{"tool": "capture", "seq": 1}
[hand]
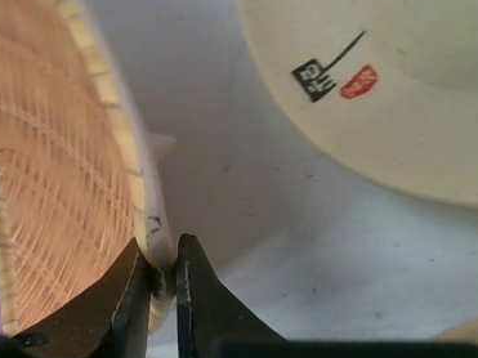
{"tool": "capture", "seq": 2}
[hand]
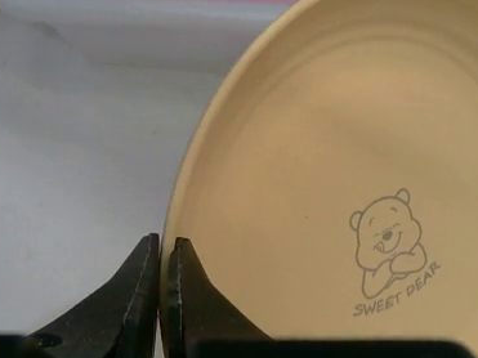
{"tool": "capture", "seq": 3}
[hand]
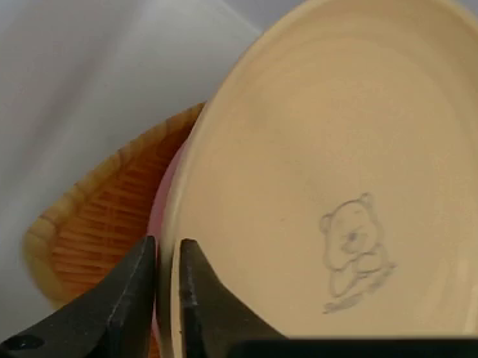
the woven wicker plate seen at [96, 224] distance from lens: 20.2 cm.
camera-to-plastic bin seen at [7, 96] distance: 16.3 cm.
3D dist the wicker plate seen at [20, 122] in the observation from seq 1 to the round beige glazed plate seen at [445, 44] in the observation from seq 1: 17.7 cm.
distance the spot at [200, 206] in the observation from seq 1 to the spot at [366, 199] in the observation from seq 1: 7.9 cm.
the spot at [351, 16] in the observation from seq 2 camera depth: 16.8 cm.
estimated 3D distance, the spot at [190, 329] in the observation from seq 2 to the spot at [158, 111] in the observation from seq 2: 37.9 cm.
